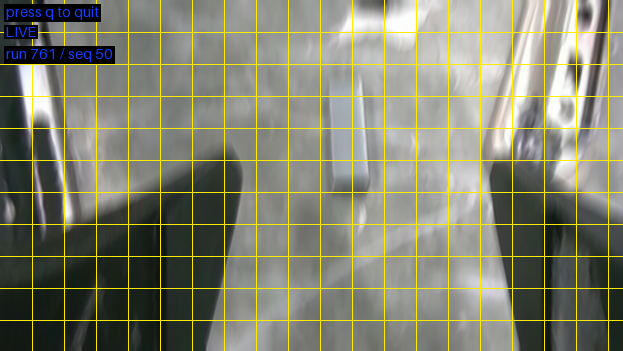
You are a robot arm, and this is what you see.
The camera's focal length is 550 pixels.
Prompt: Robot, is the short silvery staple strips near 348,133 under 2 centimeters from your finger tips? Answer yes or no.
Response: no

